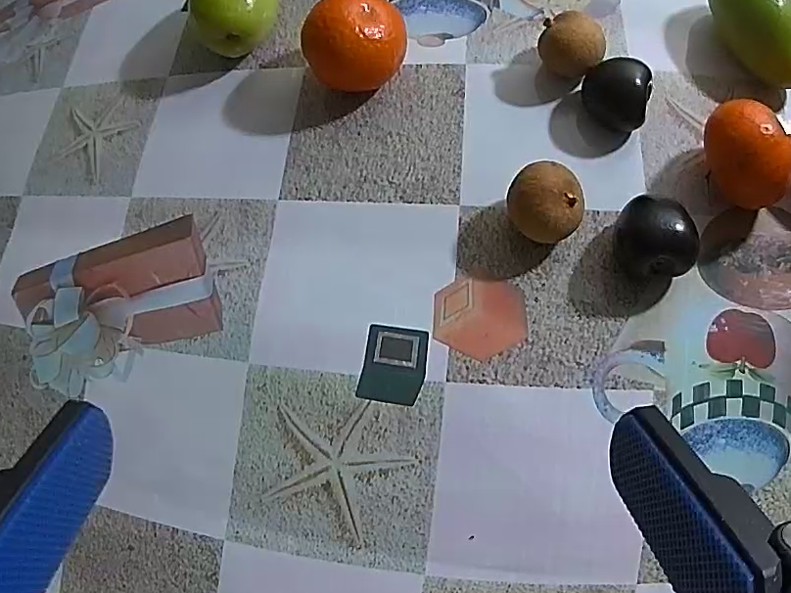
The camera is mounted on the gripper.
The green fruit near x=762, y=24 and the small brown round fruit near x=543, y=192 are 5 in apart.
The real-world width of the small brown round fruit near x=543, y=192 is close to 1 in.
